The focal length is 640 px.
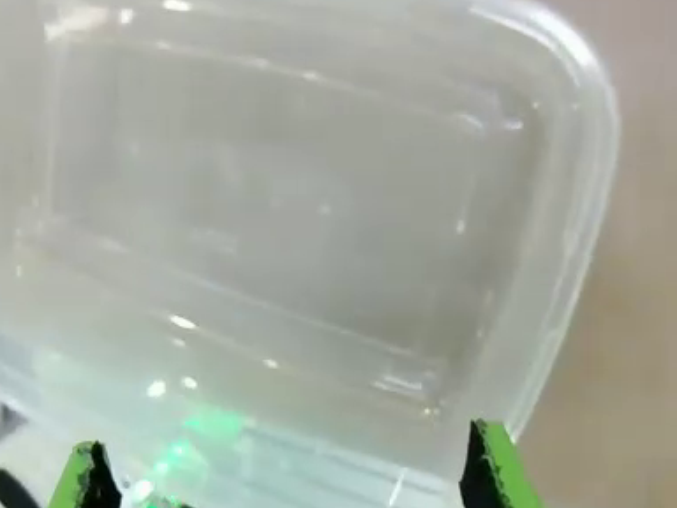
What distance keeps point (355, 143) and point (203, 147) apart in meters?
0.079

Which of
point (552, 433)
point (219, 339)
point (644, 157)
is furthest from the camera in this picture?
point (219, 339)

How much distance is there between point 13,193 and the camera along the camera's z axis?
34.3 centimetres

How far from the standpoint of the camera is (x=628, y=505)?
28.1cm

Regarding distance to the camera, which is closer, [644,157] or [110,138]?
[644,157]

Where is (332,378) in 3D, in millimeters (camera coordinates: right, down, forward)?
(-3, 62, 318)

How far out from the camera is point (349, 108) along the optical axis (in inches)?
11.18

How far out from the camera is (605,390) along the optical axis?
27.4 cm

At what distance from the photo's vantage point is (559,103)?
25.3 cm

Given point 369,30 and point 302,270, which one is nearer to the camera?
point 369,30

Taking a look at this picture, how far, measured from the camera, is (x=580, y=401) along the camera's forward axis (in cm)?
27.9

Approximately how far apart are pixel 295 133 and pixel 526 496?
218mm

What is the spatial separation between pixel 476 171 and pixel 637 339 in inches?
4.07

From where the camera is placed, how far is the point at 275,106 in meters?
0.295

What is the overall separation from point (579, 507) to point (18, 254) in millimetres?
345

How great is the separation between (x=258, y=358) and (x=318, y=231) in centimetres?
7.6

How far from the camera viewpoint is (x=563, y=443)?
0.286m

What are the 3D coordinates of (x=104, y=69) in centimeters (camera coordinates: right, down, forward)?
(-12.4, -10.1, 32.0)

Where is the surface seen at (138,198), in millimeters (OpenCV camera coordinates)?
(-107, -31, 334)

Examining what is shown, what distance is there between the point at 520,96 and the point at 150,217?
199 millimetres

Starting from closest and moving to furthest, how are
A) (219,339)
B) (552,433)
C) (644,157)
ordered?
(644,157), (552,433), (219,339)

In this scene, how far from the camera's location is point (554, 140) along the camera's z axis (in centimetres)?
25.6

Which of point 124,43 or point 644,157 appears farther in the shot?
point 124,43
